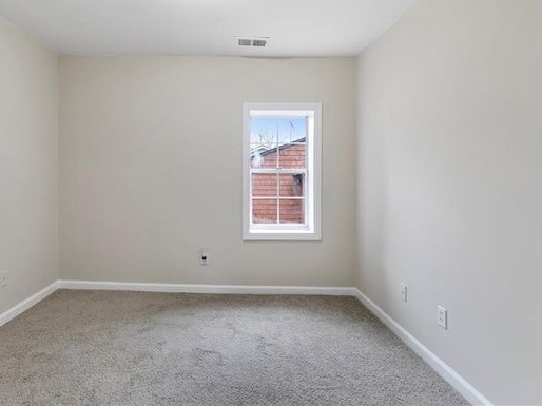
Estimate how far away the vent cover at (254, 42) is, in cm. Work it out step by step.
Opposite edges: (237, 42), (267, 42)
True span: about 27.8 cm
Apparent span = 267 - 237 = 30 px
Focal length: about 310 px
Distance = focal length * true span / apparent span = 310 * 27.8 / 30 = 287.3 cm
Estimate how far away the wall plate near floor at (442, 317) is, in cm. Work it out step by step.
Opposite edges: (442, 306), (442, 327)
True span: about 13.3 cm
Apparent span = 327 - 306 = 21 px
Distance = focal length * true span / apparent span = 310 * 13.3 / 21 = 196.3 cm
